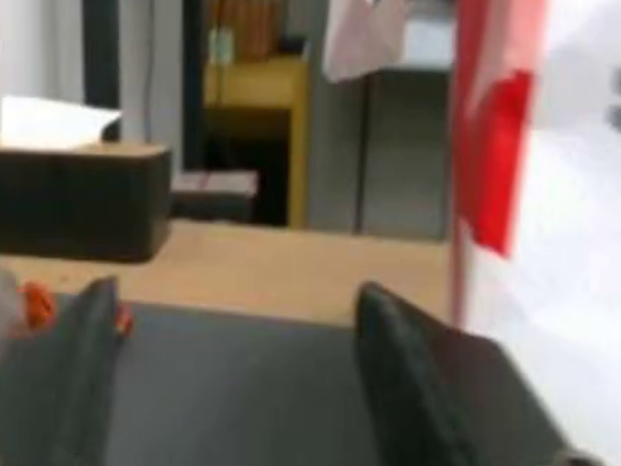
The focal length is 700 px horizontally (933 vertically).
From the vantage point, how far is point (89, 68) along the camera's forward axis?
936 millimetres

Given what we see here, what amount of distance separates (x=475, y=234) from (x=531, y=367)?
0.027 meters

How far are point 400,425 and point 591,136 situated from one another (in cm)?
8.5

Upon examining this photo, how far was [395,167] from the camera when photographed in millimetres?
2829

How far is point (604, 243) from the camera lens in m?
0.170

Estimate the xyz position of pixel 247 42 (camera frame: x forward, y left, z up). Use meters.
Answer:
(2.459, 0.231, 0.491)

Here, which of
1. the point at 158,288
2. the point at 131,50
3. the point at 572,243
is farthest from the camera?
the point at 131,50

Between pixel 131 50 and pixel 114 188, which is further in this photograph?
pixel 131 50

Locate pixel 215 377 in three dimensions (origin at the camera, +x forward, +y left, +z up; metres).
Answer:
(0.451, 0.063, -0.072)

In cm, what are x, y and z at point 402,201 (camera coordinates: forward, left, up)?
(279.2, -33.1, 8.2)

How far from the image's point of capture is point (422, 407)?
0.328 feet

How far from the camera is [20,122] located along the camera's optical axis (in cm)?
68.4

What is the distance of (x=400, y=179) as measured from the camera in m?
2.806

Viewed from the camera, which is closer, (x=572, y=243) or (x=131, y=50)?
(x=572, y=243)

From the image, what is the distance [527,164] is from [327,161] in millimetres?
2660

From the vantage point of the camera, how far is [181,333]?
1.674 ft

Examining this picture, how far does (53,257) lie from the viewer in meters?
0.646

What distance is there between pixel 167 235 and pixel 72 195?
0.114 m

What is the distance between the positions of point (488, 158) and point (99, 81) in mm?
845

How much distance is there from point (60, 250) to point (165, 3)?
2.081 feet

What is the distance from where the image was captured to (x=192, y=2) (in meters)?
1.348

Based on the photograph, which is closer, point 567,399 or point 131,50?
point 567,399

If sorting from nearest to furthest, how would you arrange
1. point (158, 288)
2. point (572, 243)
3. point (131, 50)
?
point (572, 243), point (158, 288), point (131, 50)
